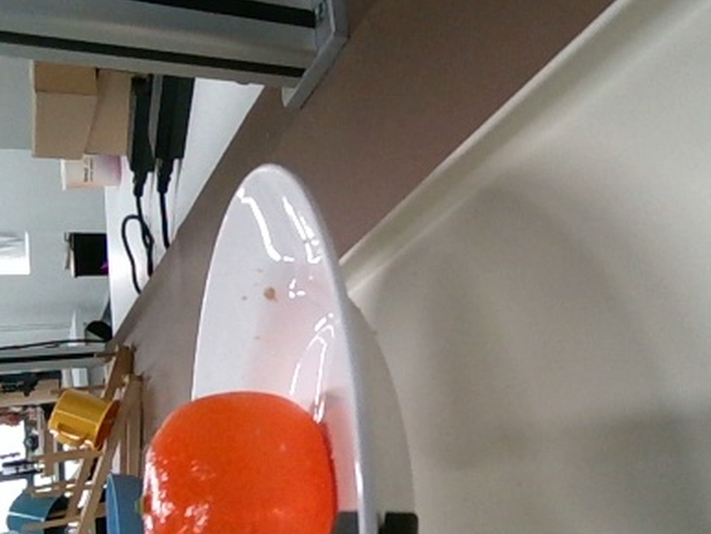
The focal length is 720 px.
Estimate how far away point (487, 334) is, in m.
0.250
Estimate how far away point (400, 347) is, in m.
0.308
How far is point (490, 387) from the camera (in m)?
0.250
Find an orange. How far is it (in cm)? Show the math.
Pixel: (240, 483)
Edge pixels: (144, 512), (333, 495)
Span in the image = √((333 - 144)² + (512 - 495)²) = 190 px
Real span ≈ 5.7 cm
Depth = focal length · real span / span in the image = 720 · 5.7 / 190 = 21.6 cm
